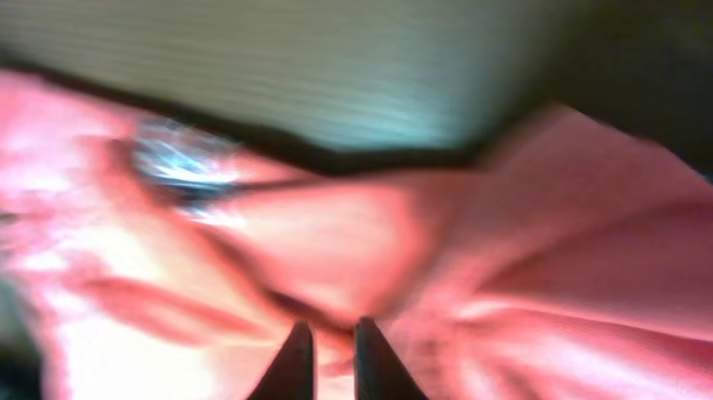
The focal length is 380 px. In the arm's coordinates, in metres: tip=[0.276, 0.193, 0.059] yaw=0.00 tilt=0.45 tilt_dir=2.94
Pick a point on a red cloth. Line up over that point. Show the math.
Red cloth: pixel (522, 264)
Where the gripper would land: (404, 248)
Offset right in the image ≈ 0.043 m
Offset up in the image ≈ 0.002 m
Image right, in the arm's axes = (cos(yaw), sin(yaw)) = (cos(0.00), sin(0.00)) = (1.000, 0.000)
Image up, in the arm's axes = (-sin(yaw), cos(yaw)) = (0.000, 1.000)
Move = offset right · image right + offset up · image up = 0.043 · (1.000, 0.000) + 0.002 · (0.000, 1.000) = (0.043, 0.002) m
Goal = tip + move = (0.276, 0.193) + (0.043, 0.002) = (0.319, 0.195) m
Distance to move = √(0.043² + 0.002²) = 0.043 m
Lined up before moving (within 0.02 m)? 0.043 ≥ 0.02, so no
